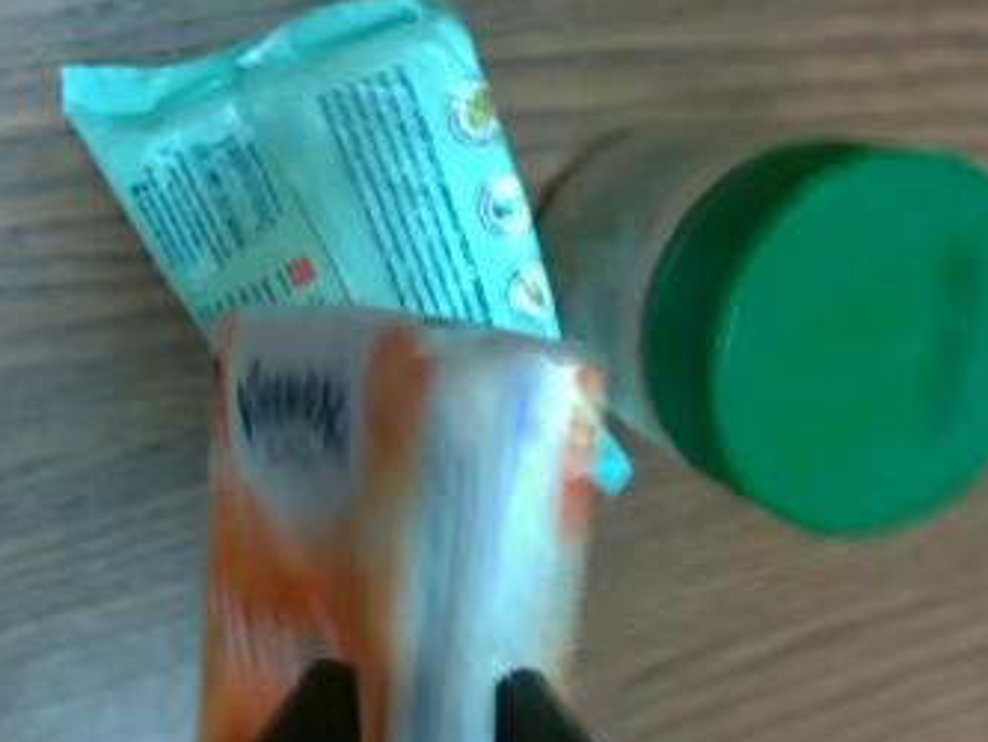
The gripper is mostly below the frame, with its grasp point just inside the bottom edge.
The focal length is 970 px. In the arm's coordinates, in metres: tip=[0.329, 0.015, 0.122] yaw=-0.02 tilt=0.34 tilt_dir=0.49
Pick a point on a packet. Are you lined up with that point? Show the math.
Packet: at (304, 155)
Going straight down, the gripper lands at: (265, 373)
Offset right in the picture ≈ 0.005 m
Offset up in the picture ≈ 0.049 m
Picture right, in the arm's axes = (cos(yaw), sin(yaw)) = (cos(-0.02), sin(-0.02)) = (1.000, -0.020)
Picture up, in the arm's axes = (-sin(yaw), cos(yaw)) = (0.020, 1.000)
Move = offset right · picture right + offset up · picture up = 0.005 · (1.000, -0.020) + 0.049 · (0.020, 1.000) = (0.006, 0.049) m
Target = tip + move = (0.329, 0.015) + (0.006, 0.049) = (0.335, 0.064) m
Distance to move = √(0.006² + 0.049²) = 0.049 m
Lined up (within 0.02 m)? 0.049 ≥ 0.02, so no
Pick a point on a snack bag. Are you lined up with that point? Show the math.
Snack bag: at (455, 458)
Going straight down, the gripper lands at: (265, 373)
Offset right in the picture ≈ 0.002 m
Offset up in the picture ≈ 0.027 m (as if seen from straight overhead; perspective puts the point's pixel below the landing spot)
Picture right, in the arm's axes = (cos(yaw), sin(yaw)) = (cos(-0.02), sin(-0.02)) = (1.000, -0.020)
Picture up, in the arm's axes = (-sin(yaw), cos(yaw)) = (0.020, 1.000)
Move = offset right · picture right + offset up · picture up = 0.002 · (1.000, -0.020) + 0.027 · (0.020, 1.000) = (0.003, 0.027) m
Target = tip + move = (0.329, 0.015) + (0.003, 0.027) = (0.332, 0.042) m
Distance to move = √(0.003² + 0.027²) = 0.027 m
Lined up (within 0.02 m)? 0.027 ≥ 0.02, so no
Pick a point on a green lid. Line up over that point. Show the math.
Green lid: at (850, 295)
Going straight down, the gripper lands at: (265, 373)
Offset right in the picture ≈ 0.081 m
Offset up in the picture ≈ 0.030 m
Picture right, in the arm's axes = (cos(yaw), sin(yaw)) = (cos(-0.02), sin(-0.02)) = (1.000, -0.020)
Picture up, in the arm's axes = (-sin(yaw), cos(yaw)) = (0.020, 1.000)
Move = offset right · picture right + offset up · picture up = 0.081 · (1.000, -0.020) + 0.030 · (0.020, 1.000) = (0.082, 0.028) m
Target = tip + move = (0.329, 0.015) + (0.082, 0.028) = (0.411, 0.043) m
Distance to move = √(0.082² + 0.028²) = 0.087 m
Already lined up (within 0.02 m)? 0.087 ≥ 0.02, so no
